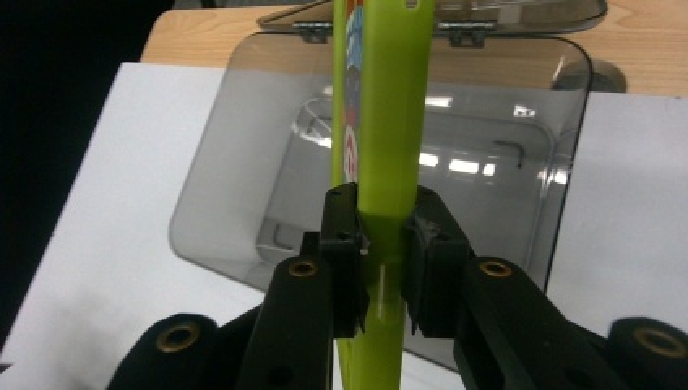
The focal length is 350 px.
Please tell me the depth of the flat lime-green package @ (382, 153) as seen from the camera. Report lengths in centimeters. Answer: 7.9 cm
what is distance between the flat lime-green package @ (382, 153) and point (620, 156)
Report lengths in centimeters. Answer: 23.7 cm
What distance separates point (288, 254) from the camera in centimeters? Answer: 31.4 cm
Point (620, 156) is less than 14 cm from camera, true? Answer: no
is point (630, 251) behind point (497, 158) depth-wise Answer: no
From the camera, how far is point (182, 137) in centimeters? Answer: 40.2 cm
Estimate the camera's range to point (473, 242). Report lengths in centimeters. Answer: 25.8 cm
